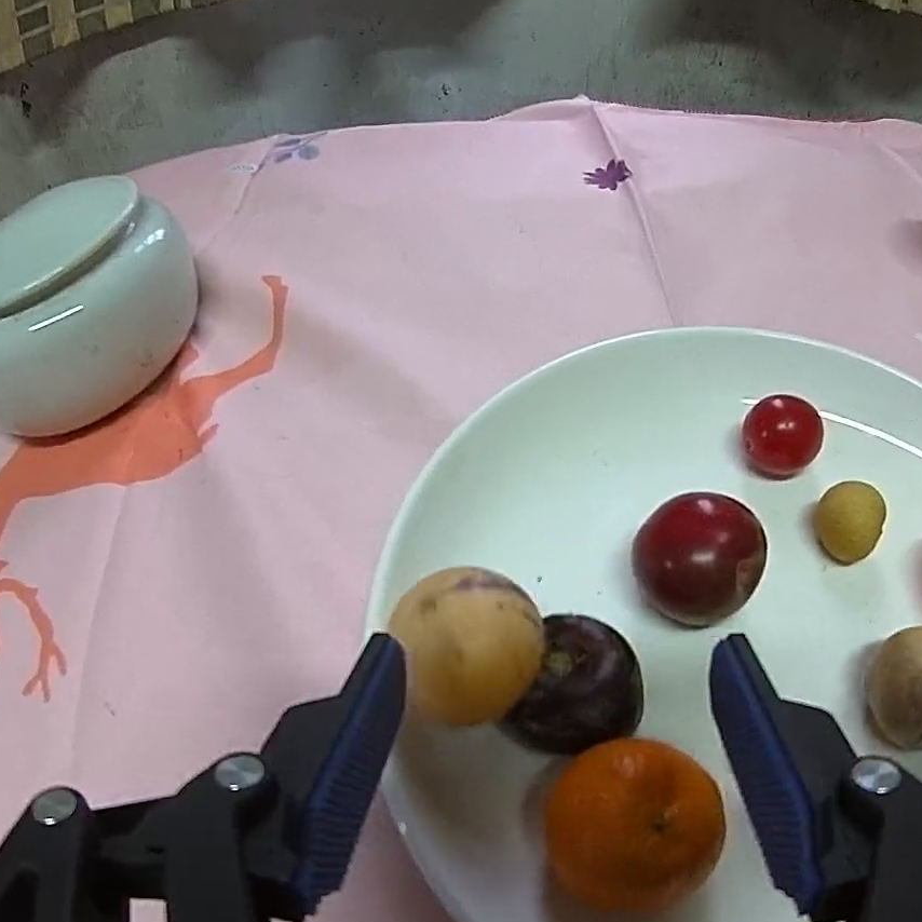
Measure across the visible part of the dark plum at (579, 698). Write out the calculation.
True span ≈ 3.9 cm
Edges: (554, 755), (611, 626)
Span in the image = √((611 − 554)² + (755 − 626)²) = 141 px
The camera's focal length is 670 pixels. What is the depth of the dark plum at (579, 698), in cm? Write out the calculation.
Distance from the camera = focal length × true span / span in the image = 670 × 3.9 / 141 = 18.5 cm
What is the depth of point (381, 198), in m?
0.364
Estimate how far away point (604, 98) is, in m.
0.855
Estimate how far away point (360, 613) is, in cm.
20.6
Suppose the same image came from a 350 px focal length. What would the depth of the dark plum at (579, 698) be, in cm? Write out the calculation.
Distance from the camera = focal length × true span / span in the image = 350 × 3.9 / 141 = 9.7 cm
